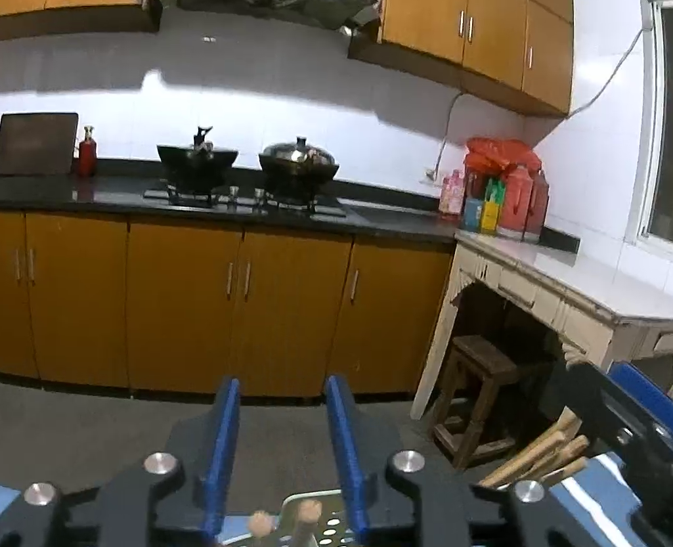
Now find how far the spot at pixel (215, 316) is from the spot at pixel (221, 176). Use feet. Number only. Answer: 1.7
Now find how far the spot at pixel (304, 303) is from the spot at pixel (50, 463). Use feet. Number only. Answer: 3.4
Now find how far the spot at pixel (330, 91) is from the spot at pixel (526, 280). Use feet. Number only. Answer: 4.1
From the camera, how far is the spot at pixel (330, 91)? Use feet. Number only. Answer: 5.8
Please tell me the depth of the spot at pixel (221, 176) as seen from the camera. Use feet. Number only. Answer: 4.8
What depth does the camera see the spot at pixel (215, 316) at? Use feet. Number only. Answer: 4.5
